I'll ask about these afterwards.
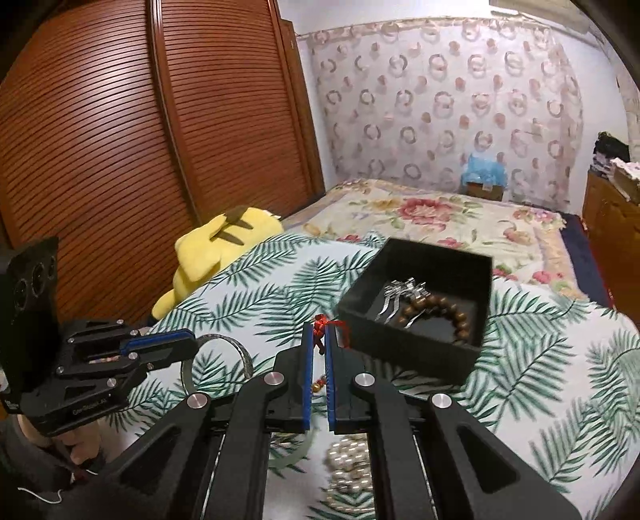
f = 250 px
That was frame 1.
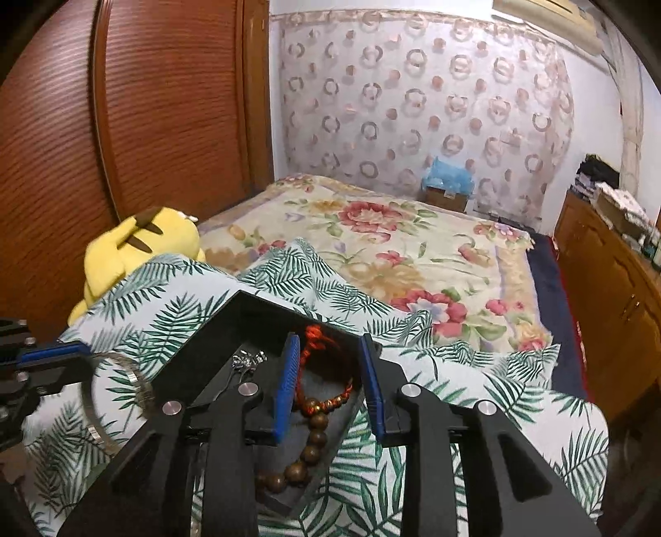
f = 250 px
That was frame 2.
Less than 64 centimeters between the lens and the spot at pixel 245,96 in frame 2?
no
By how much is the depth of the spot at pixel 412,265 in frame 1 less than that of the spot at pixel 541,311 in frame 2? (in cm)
33.5 centimeters
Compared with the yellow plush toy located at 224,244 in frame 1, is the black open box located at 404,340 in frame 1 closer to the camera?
yes
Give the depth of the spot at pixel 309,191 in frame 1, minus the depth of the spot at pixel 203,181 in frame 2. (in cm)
43.7 centimeters
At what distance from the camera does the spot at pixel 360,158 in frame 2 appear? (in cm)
about 183.7 centimeters
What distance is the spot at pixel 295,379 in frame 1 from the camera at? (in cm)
about 8.0 centimeters
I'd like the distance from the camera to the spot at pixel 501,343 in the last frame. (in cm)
about 52.7 centimeters
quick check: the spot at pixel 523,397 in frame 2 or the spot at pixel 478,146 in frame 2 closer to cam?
the spot at pixel 523,397 in frame 2
